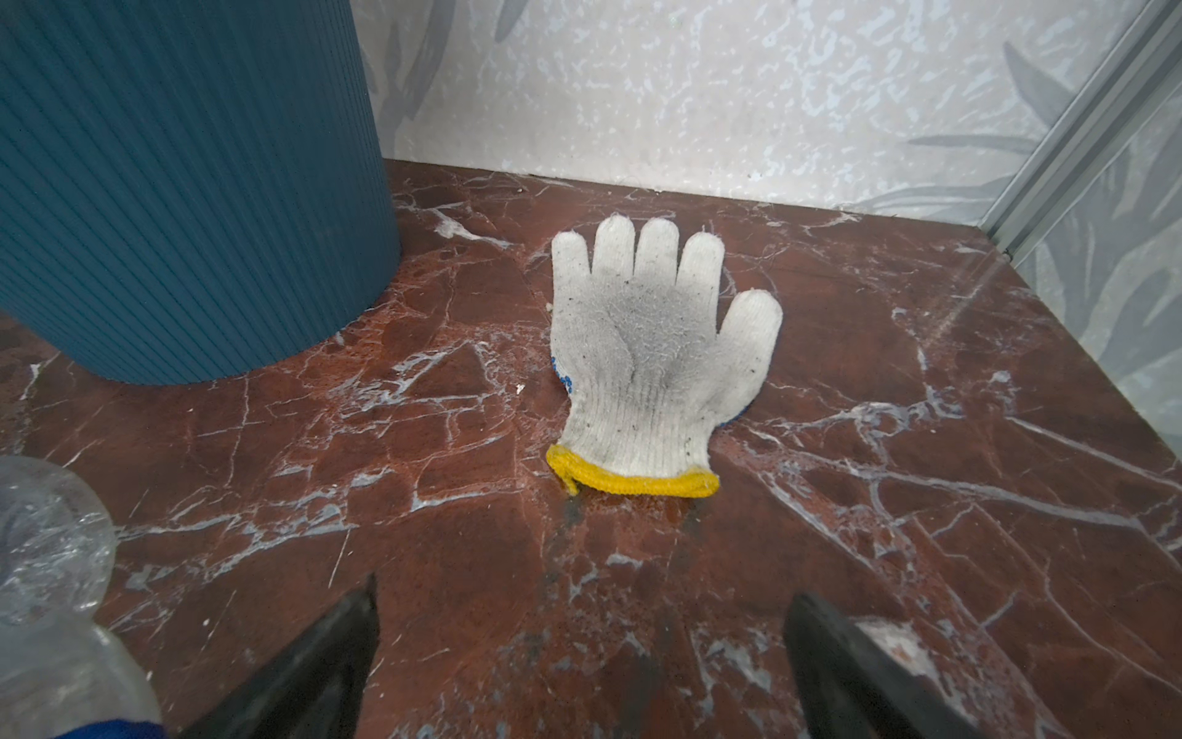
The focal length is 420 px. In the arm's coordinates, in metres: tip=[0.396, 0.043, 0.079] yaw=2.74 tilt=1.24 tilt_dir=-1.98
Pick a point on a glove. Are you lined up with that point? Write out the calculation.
Glove: at (644, 346)
Going straight down, the gripper lands at: (566, 677)
Error right in the image: about 0.044 m
Error up in the image: about 0.148 m
Image right, in the arm's axes = (cos(yaw), sin(yaw)) = (cos(2.74), sin(2.74)) = (-0.920, 0.391)
Image up, in the arm's axes = (-sin(yaw), cos(yaw)) = (-0.391, -0.920)
Move = error right * image right + error up * image up = 0.044 * (-0.920, 0.391) + 0.148 * (-0.391, -0.920) = (-0.098, -0.119) m
Target = tip + move = (0.396, 0.043) + (-0.098, -0.119) = (0.298, -0.076) m
Distance to move = sqrt((-0.098)^2 + (-0.119)^2) = 0.154 m
Lined up (within 0.02 m)? 0.154 >= 0.02, so no
